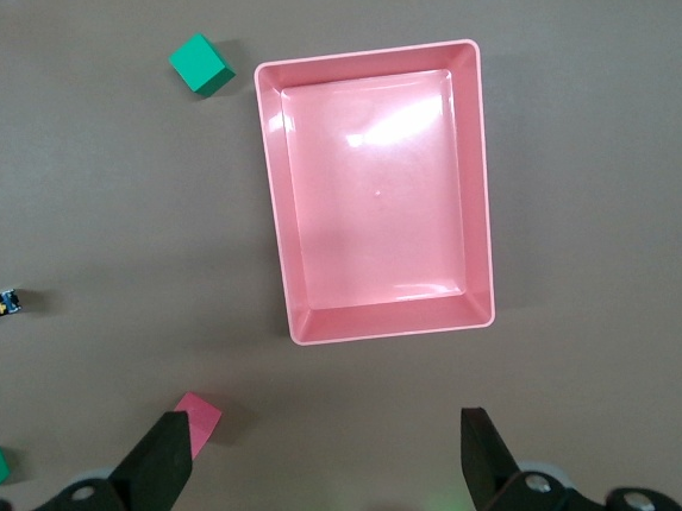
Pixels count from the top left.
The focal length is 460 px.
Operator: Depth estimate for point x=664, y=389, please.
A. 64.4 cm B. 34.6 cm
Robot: A. 64.4 cm
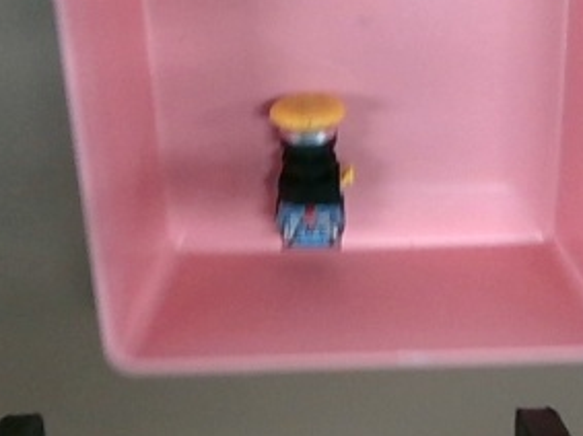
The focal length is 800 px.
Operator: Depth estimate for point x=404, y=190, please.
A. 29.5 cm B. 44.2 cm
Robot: B. 44.2 cm
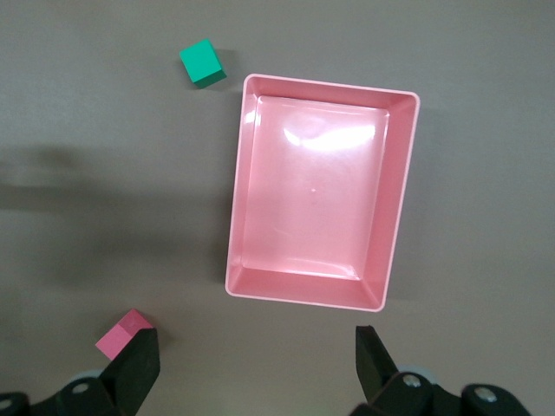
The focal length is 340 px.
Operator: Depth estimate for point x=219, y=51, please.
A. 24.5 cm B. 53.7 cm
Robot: B. 53.7 cm
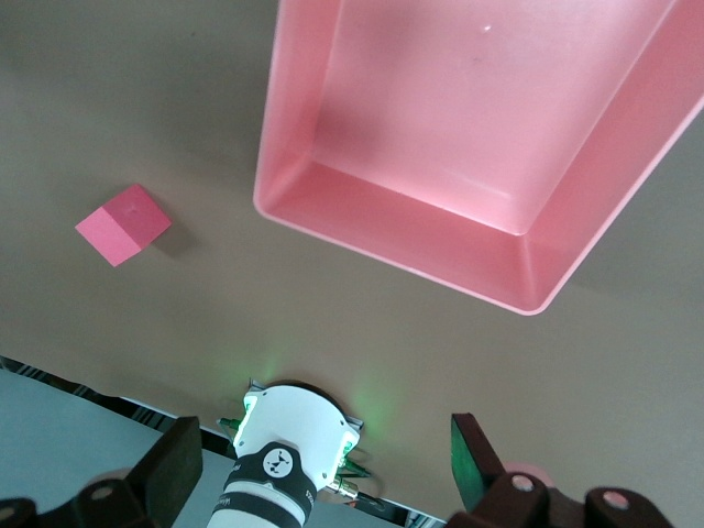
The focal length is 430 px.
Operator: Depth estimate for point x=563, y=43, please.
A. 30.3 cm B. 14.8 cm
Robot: A. 30.3 cm
